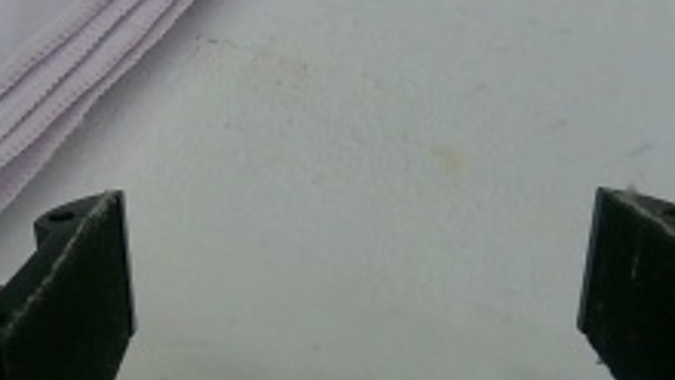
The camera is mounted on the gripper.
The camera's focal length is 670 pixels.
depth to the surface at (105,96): 210 mm
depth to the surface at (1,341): 62 mm
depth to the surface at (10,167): 171 mm
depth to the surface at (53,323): 72 mm
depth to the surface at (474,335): 155 mm
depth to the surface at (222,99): 209 mm
